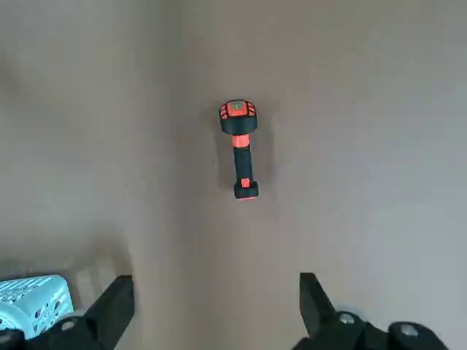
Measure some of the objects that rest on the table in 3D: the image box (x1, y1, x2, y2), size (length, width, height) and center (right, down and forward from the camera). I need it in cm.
black and orange flashlight: [219, 100, 258, 200]; [18.6, 6.6, 8.8]; [1.8, -5.0, 55.4] cm

